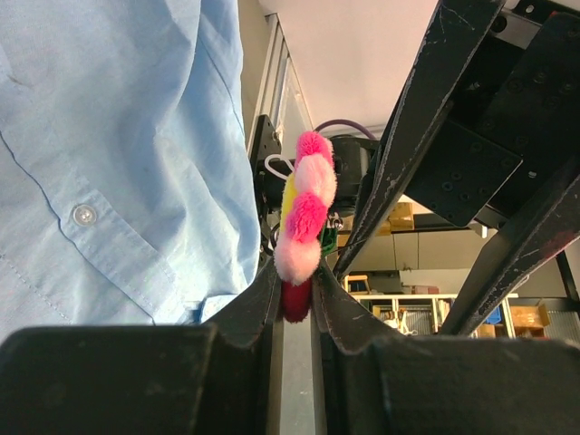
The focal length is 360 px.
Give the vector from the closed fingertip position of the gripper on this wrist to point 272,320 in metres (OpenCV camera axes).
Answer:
(-0.006, 0.005, -0.067)

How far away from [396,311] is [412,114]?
373.0 centimetres

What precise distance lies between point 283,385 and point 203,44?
0.427 m

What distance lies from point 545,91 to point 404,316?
377.8 cm

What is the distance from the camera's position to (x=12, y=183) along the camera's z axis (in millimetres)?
155

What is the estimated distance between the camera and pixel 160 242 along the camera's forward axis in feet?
0.708

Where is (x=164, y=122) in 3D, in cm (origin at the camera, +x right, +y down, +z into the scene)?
(-8.1, -5.9, 21.9)

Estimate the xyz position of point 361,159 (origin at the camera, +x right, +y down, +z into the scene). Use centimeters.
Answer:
(7.2, -6.4, 38.1)

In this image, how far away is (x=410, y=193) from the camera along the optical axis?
191 millimetres

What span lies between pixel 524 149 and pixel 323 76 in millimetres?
592

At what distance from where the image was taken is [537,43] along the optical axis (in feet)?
0.431

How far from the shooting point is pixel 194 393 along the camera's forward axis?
3.5 cm

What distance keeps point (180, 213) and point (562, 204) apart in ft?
0.646

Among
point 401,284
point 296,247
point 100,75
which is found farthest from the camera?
point 401,284

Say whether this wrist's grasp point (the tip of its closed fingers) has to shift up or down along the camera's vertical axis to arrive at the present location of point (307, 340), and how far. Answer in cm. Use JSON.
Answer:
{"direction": "down", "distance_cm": 19.4}

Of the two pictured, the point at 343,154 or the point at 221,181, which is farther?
the point at 343,154

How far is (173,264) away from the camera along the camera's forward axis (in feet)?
0.757

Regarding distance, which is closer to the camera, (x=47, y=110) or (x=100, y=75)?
(x=47, y=110)

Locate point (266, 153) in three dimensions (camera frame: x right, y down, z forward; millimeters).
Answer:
(-36, -85, 465)

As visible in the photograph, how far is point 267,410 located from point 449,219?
14.7 centimetres

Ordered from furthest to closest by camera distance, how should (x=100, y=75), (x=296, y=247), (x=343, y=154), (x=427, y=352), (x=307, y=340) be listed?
1. (x=307, y=340)
2. (x=343, y=154)
3. (x=100, y=75)
4. (x=296, y=247)
5. (x=427, y=352)

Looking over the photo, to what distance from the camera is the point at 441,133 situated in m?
0.165

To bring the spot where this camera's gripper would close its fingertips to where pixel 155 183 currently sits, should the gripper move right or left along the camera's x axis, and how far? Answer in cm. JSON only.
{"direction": "left", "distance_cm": 8.7}

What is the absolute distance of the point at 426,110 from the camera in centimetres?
14.0

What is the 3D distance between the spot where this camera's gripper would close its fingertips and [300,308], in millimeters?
40

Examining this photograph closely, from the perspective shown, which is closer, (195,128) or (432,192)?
(432,192)

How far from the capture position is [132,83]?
0.224m
